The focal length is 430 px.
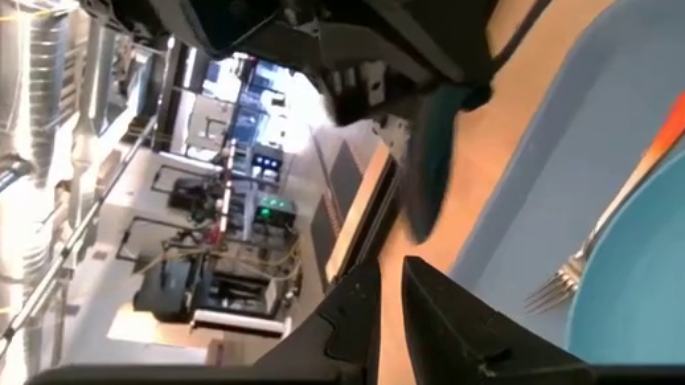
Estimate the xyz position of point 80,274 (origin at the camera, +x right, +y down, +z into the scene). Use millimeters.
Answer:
(-2838, 888, 4647)

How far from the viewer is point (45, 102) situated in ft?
12.228

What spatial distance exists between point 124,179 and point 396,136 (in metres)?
4.885

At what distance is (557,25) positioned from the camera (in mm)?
375

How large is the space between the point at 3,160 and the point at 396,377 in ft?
14.504

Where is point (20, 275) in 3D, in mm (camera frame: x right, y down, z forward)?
(-2924, 757, 3906)

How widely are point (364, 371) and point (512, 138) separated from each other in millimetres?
379

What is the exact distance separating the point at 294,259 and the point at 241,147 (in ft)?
5.211

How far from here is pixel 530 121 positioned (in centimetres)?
34.7

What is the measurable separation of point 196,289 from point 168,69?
97.57 inches

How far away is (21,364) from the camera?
13.332ft

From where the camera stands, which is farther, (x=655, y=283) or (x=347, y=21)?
(x=655, y=283)

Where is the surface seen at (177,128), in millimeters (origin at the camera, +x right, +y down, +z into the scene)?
(-1864, -718, 4929)

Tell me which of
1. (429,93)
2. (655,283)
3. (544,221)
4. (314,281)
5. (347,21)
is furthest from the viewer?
(314,281)

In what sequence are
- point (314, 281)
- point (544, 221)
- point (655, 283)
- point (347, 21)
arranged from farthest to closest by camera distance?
point (314, 281), point (544, 221), point (655, 283), point (347, 21)

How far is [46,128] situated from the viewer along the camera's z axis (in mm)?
3816

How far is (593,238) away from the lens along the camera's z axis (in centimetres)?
28.3

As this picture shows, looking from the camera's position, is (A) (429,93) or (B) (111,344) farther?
(B) (111,344)

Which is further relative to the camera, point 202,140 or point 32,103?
point 202,140

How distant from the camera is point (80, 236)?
181.27 inches

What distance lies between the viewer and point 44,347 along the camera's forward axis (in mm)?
4373

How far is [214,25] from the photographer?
0.181m

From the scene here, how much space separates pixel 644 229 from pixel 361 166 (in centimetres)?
298.9
